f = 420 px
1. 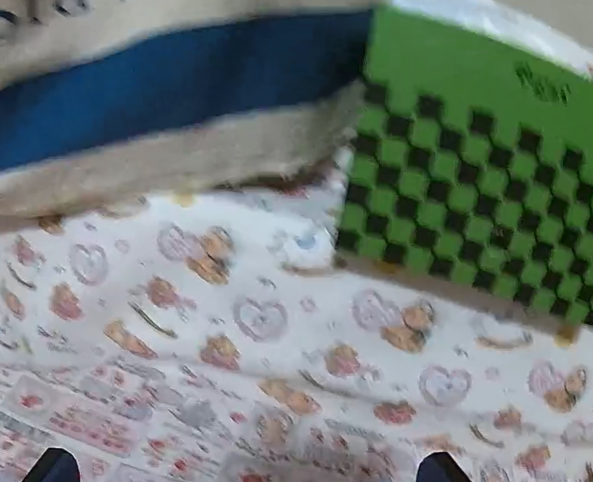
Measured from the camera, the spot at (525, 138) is 18.5 cm away.
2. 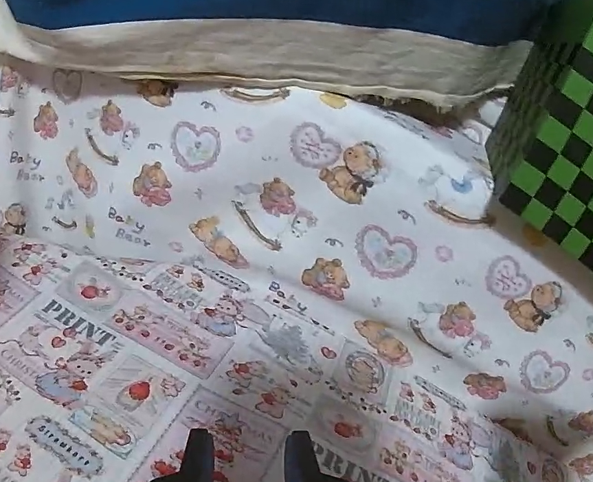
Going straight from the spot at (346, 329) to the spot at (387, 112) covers 14.5 cm.
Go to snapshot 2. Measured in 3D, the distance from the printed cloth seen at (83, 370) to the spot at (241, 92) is 18.0 cm.
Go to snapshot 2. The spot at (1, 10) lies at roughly 22.4 cm from the camera.
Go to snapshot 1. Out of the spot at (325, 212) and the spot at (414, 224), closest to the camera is the spot at (414, 224).
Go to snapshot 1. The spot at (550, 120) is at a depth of 17.9 cm.
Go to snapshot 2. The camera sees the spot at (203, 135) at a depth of 25.2 cm.
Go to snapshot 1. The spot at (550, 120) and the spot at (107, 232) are 27.7 cm apart.
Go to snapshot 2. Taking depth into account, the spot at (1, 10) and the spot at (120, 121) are 14.1 cm apart.
